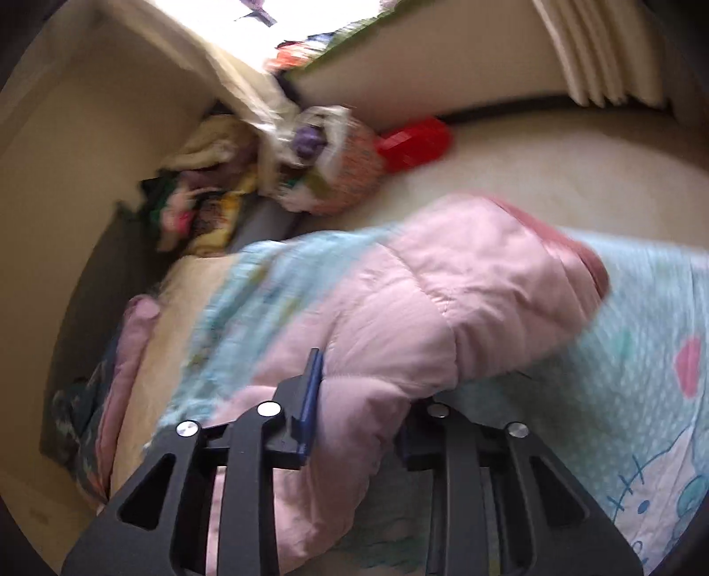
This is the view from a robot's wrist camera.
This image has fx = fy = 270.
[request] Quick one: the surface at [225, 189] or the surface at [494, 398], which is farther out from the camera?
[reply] The surface at [225, 189].
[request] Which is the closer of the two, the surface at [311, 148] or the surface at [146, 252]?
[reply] The surface at [311, 148].
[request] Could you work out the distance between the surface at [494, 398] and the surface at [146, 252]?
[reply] 198.0 cm.
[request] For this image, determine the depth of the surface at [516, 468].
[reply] 5.1 cm.
